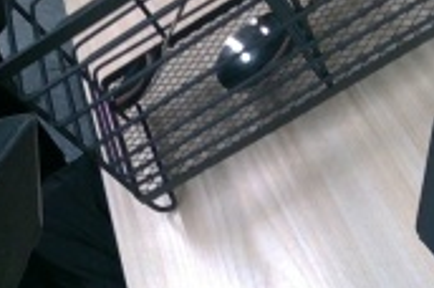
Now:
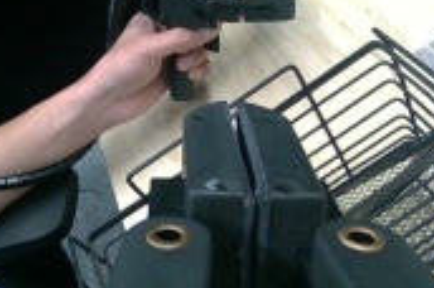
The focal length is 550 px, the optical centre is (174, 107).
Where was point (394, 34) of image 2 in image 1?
out of view
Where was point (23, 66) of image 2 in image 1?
out of view
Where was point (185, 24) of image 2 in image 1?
out of view
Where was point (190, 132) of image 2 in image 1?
moved
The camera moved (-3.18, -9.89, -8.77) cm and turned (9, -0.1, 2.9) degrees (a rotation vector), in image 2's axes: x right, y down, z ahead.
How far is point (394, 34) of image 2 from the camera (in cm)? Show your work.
Match in image 1: out of view, so can't triangulate
Depth ~ 46.6 cm
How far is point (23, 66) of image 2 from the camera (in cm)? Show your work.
Match in image 1: out of view, so can't triangulate
Depth ~ 133.5 cm
